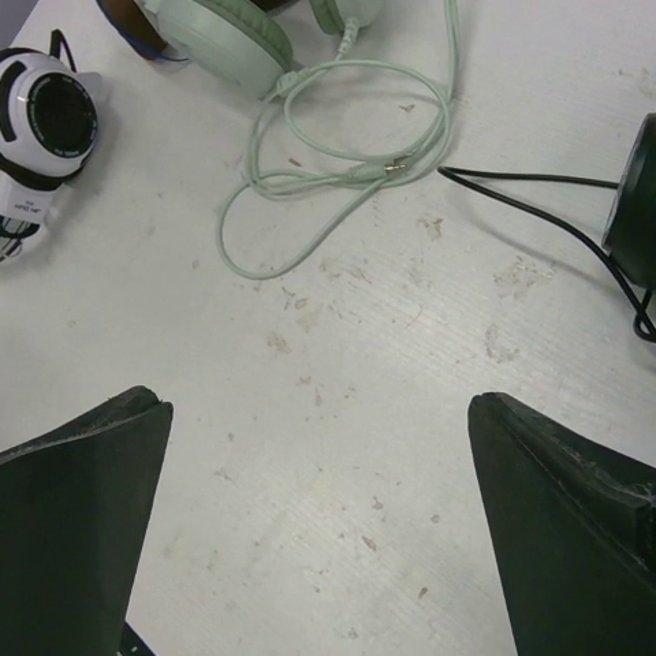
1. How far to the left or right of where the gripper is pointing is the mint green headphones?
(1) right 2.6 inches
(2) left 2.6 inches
2
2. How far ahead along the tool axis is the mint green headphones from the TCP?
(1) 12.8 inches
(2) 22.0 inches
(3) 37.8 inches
1
